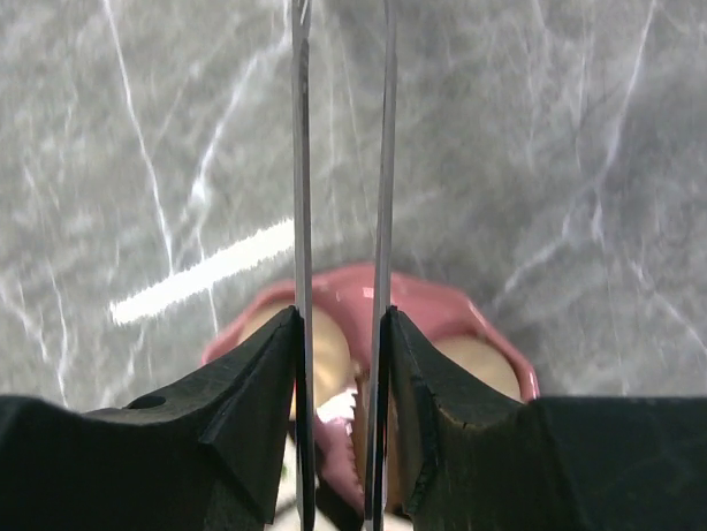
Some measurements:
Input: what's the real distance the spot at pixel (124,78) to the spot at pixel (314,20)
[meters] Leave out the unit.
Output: 0.112
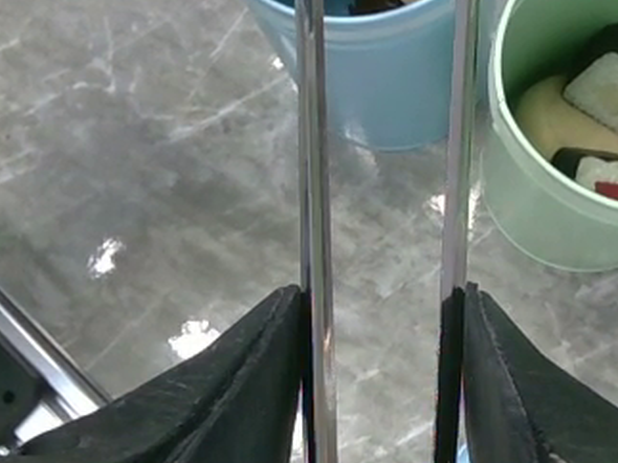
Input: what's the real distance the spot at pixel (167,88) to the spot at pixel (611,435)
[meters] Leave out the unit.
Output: 0.382
